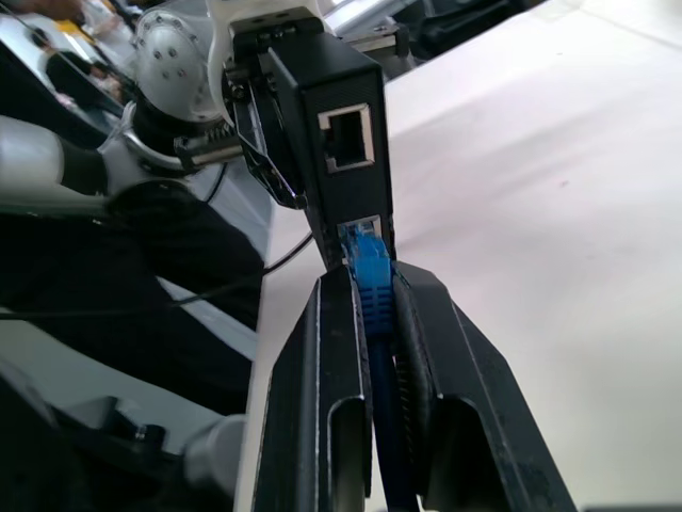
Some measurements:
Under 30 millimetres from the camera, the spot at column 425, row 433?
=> nope
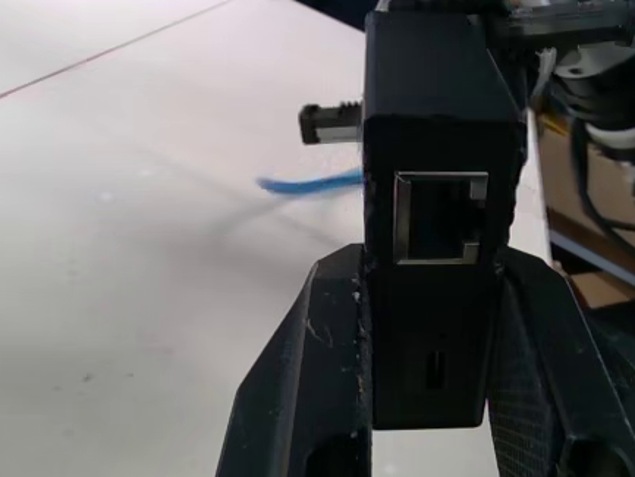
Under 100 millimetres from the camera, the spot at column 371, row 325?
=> yep
